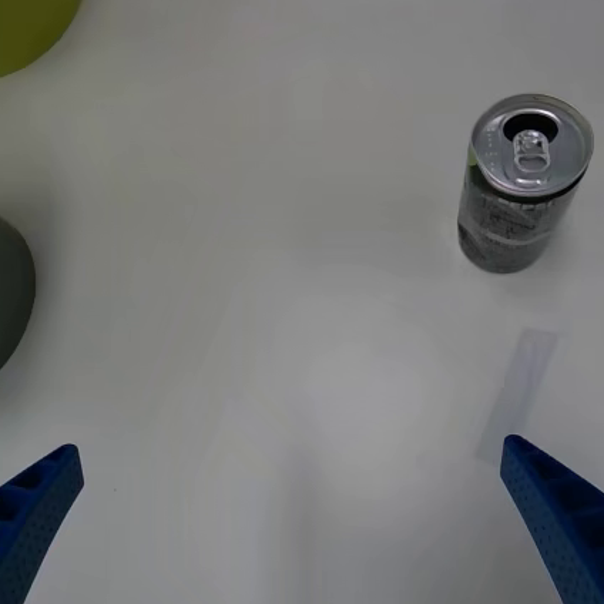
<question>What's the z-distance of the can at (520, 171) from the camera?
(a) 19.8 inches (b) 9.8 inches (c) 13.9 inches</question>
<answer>b</answer>
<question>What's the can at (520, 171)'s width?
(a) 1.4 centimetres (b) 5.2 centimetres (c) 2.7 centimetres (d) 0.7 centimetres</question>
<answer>b</answer>
